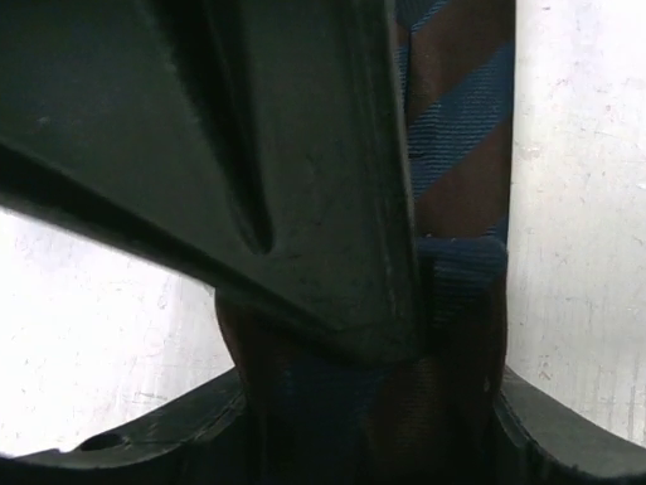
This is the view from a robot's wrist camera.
### From the tips of the fingers, how far is it to the fabric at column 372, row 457? Use cm.
Around 4.6 centimetres

